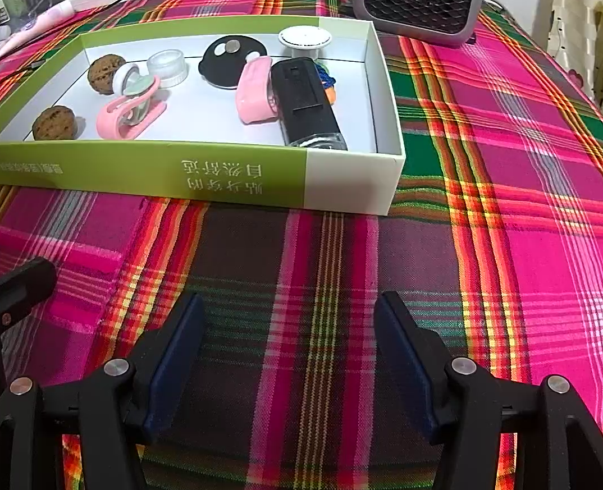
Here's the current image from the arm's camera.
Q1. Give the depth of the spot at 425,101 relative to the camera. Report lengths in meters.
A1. 0.205 meters.

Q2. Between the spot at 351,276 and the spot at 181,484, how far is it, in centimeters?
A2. 10.0 centimeters.

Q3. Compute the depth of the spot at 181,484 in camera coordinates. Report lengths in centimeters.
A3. 8.9 centimeters.

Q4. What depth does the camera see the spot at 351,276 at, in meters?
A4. 0.135 meters.

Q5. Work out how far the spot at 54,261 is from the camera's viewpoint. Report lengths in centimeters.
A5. 13.2 centimeters.

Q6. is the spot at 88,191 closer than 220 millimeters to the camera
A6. Yep.

